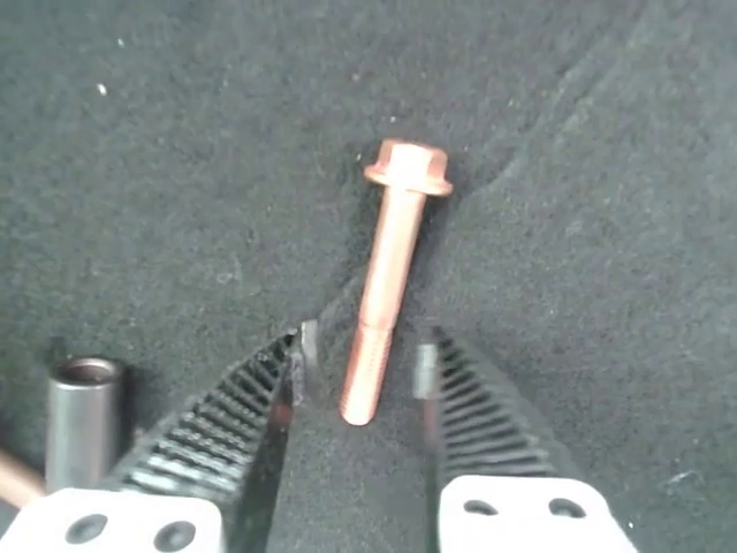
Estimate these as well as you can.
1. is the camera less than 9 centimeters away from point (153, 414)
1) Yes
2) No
2
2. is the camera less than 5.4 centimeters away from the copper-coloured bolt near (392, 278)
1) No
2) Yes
1
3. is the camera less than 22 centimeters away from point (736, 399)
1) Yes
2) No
1
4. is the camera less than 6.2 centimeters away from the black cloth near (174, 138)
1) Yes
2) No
2
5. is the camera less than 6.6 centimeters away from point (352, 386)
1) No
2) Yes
1
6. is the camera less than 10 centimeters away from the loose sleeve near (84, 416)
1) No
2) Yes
1
